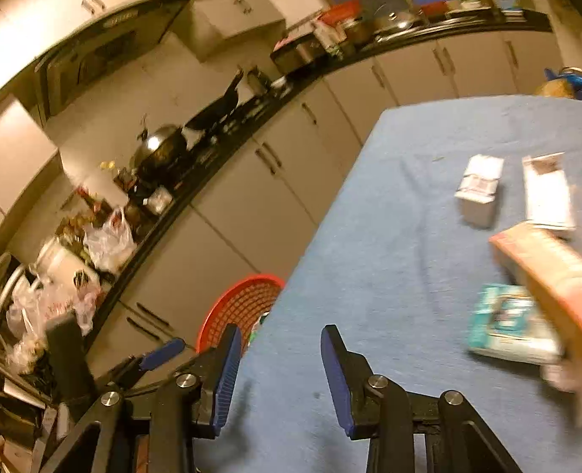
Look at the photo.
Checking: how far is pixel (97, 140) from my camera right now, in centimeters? 95.7
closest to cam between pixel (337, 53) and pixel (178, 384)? pixel (178, 384)
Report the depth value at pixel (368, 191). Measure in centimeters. 34.0
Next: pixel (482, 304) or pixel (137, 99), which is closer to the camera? pixel (482, 304)
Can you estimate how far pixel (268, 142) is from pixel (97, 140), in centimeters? 85.4
